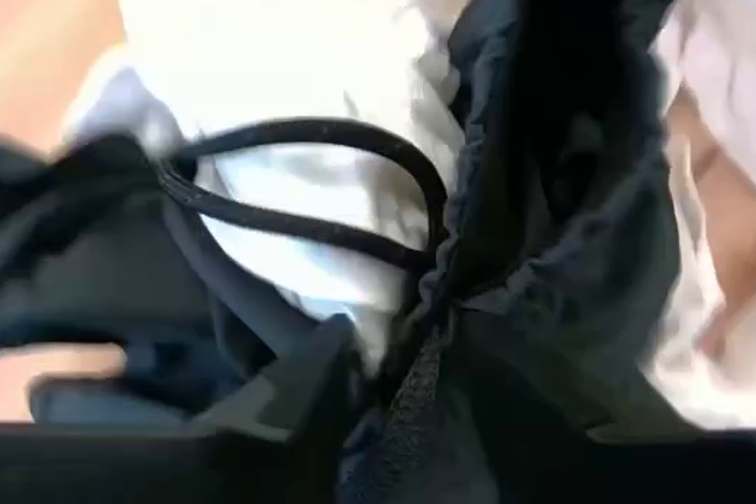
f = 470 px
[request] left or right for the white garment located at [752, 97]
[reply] Right
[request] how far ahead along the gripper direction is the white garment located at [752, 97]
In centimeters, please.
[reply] 22.0 centimetres
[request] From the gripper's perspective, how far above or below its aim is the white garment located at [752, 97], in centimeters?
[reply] Up 4.4 centimetres
